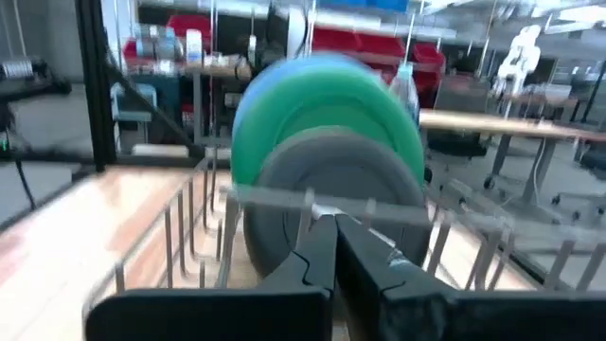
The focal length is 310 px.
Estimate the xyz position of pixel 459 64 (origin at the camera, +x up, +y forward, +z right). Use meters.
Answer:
(1.476, 4.205, 2.134)

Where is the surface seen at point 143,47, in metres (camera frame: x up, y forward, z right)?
(0.942, 2.313, -1.229)

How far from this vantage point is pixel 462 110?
307.4 cm

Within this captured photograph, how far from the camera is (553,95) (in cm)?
301.5

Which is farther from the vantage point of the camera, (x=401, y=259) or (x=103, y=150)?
(x=103, y=150)

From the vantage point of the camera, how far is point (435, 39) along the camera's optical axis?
411.3cm

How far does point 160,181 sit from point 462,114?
301.5cm

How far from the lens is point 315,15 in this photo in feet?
11.305

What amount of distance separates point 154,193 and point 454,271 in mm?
531

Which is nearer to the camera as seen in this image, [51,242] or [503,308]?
[503,308]

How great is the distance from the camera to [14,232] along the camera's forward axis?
1.391 ft

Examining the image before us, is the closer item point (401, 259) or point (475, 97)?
point (401, 259)

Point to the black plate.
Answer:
(330, 180)

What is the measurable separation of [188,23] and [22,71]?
3.505 meters

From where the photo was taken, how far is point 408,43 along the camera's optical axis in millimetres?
3730

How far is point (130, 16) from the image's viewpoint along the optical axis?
362.6cm

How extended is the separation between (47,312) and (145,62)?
8.206 feet

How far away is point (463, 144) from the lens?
8.895 feet
